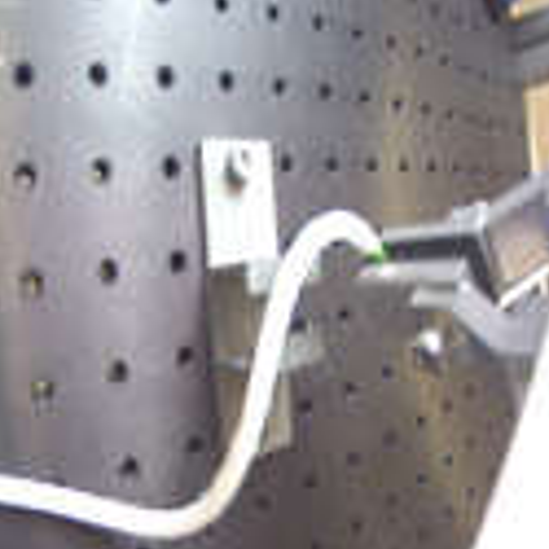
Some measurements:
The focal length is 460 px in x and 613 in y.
In this picture, how far from the camera is the worktop near (107, 221)?
138 mm
The post near (248, 239) closer than 300 mm to the lens? Reply YES or NO.
YES
which one is more distant point (2, 366) or point (283, 164)
point (283, 164)
Guess how far point (437, 195) is from the lens.
236 mm
Camera-to-point (142, 213) range?
145 mm
